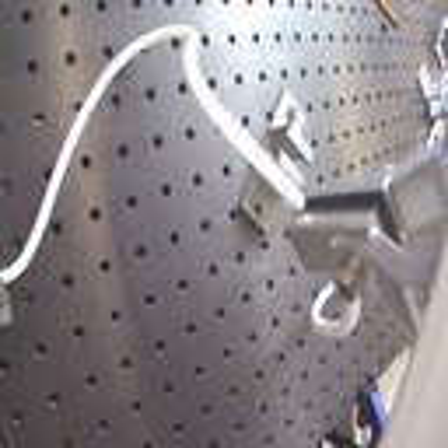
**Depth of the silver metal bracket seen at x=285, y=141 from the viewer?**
268 millimetres.

